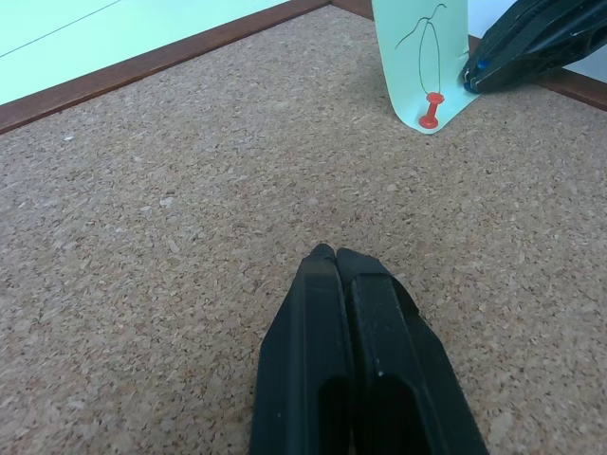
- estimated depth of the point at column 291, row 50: 19 centimetres
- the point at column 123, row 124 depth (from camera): 15 centimetres
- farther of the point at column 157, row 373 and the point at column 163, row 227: the point at column 163, row 227
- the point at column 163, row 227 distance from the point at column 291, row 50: 12 centimetres
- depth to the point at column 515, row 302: 10 centimetres
